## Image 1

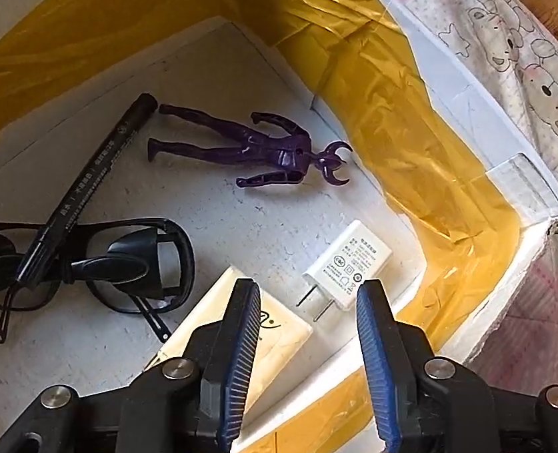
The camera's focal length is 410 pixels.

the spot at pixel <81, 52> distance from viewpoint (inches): 7.8
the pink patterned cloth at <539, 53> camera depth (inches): 11.8
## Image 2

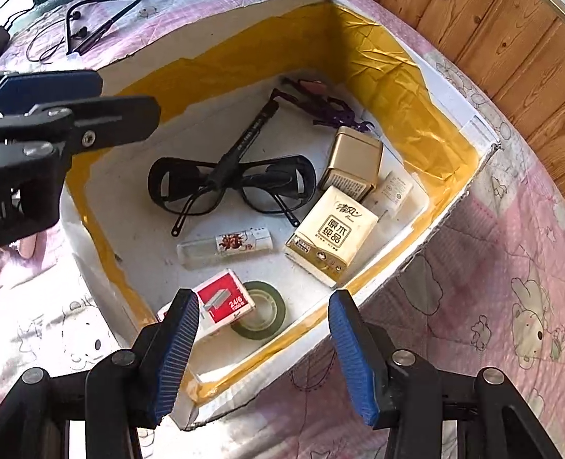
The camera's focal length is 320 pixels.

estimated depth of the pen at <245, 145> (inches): 11.0
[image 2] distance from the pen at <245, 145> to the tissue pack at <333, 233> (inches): 4.4
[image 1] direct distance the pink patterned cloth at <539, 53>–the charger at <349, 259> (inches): 11.0
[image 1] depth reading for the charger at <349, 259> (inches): 8.5
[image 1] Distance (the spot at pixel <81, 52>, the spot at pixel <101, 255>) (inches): 4.5
